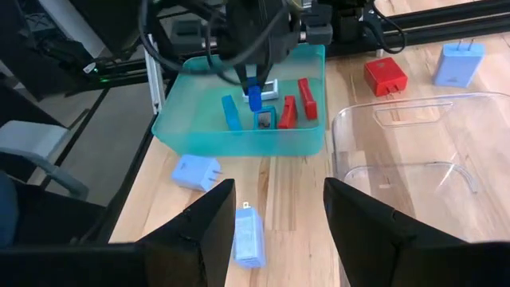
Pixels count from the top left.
The sideways and vertical offset from the gripper's axis to the blue block at pixel (460, 58) is 26.4 centimeters to the right and 4.2 centimeters up.
To be level with the blue block at pixel (460, 58), the gripper must still advance 27.3 centimeters.
